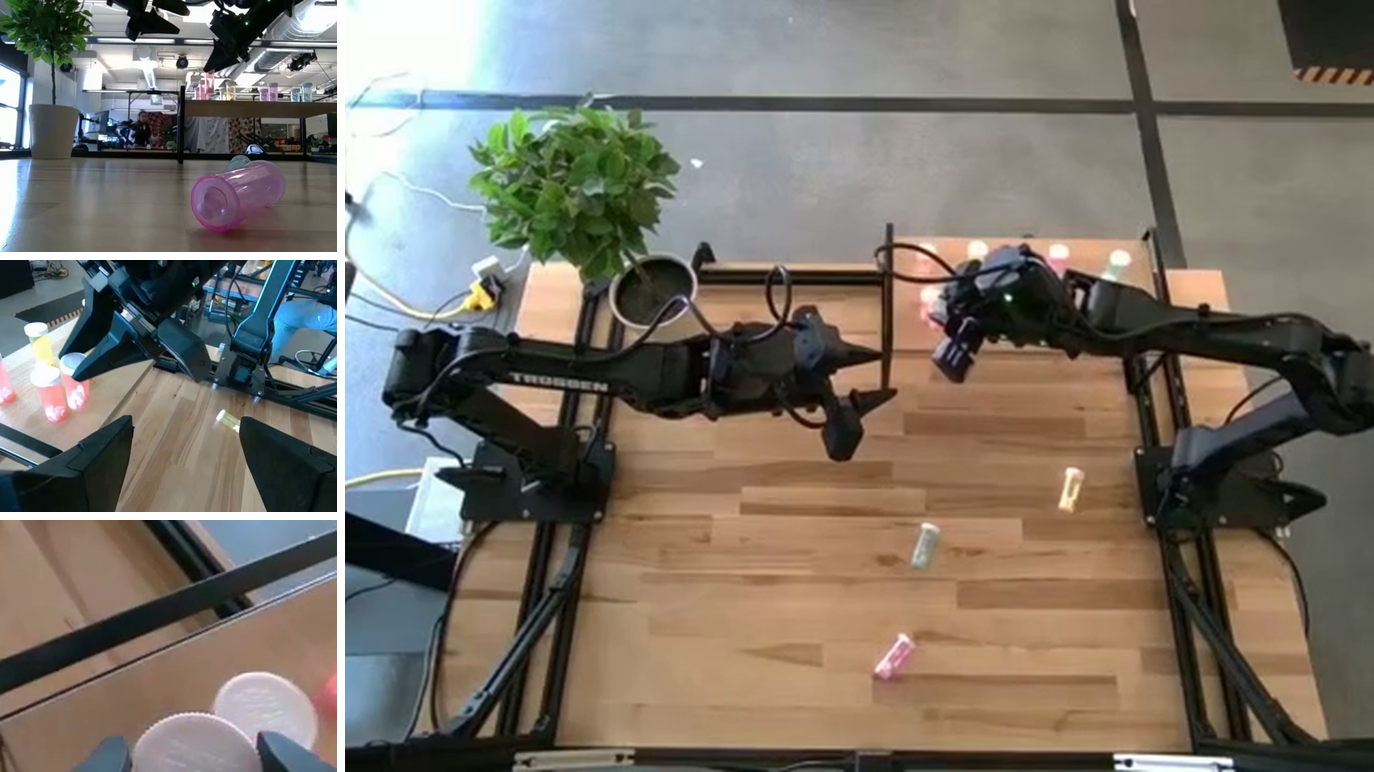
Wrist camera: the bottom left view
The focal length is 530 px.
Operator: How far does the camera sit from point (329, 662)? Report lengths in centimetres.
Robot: 23.5
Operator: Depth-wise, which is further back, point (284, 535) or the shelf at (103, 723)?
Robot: point (284, 535)
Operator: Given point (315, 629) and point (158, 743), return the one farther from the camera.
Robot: point (315, 629)
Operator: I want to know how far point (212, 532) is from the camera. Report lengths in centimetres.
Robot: 175.9
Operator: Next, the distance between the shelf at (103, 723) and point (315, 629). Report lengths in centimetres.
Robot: 11.0
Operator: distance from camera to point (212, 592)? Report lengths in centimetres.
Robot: 19.8
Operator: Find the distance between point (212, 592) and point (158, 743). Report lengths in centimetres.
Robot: 10.2
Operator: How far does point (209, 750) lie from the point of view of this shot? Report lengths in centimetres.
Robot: 10.6
